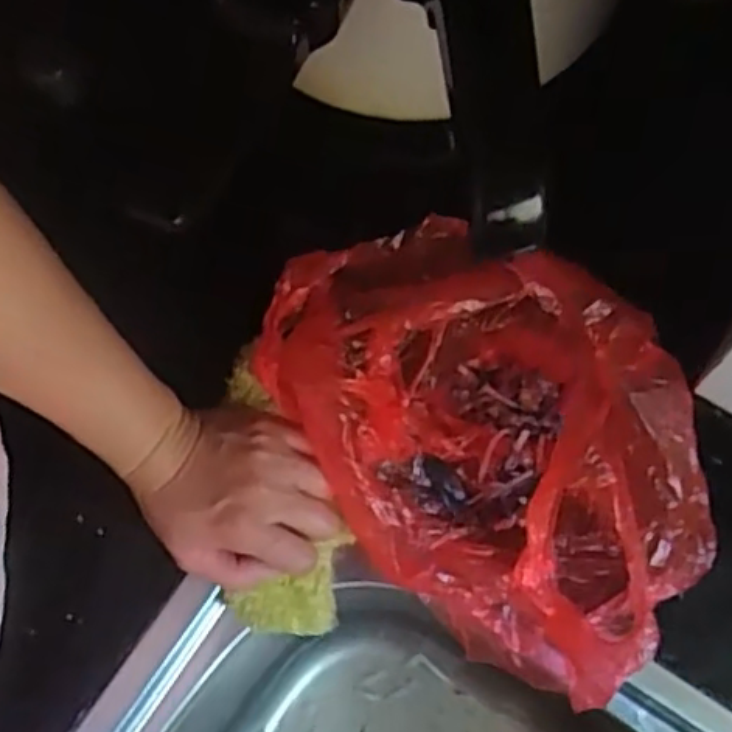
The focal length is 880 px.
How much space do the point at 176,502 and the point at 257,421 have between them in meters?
0.060

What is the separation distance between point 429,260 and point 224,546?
0.184 metres

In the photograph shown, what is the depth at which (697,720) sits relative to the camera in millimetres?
459

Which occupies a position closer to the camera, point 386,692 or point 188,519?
point 188,519

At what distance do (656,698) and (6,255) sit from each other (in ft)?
1.281

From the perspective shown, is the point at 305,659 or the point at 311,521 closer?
the point at 311,521

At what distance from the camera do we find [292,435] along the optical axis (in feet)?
1.577

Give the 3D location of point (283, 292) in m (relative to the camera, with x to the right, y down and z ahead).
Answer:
(-0.043, -0.038, 0.465)

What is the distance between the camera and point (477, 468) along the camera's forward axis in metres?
0.480

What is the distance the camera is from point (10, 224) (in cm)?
38.0

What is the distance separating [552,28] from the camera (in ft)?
1.397

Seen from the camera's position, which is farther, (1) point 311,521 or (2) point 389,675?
(2) point 389,675

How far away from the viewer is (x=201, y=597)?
0.490m

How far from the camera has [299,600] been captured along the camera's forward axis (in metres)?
0.493

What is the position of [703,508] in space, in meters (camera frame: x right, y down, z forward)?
(0.165, 0.070, 0.424)

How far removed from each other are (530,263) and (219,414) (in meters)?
0.187

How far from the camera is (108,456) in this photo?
0.462 m

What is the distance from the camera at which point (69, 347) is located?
416 millimetres

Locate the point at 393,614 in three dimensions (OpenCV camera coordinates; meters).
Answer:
(0.020, 0.182, 0.637)

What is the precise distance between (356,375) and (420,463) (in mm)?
77

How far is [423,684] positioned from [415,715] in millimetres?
23
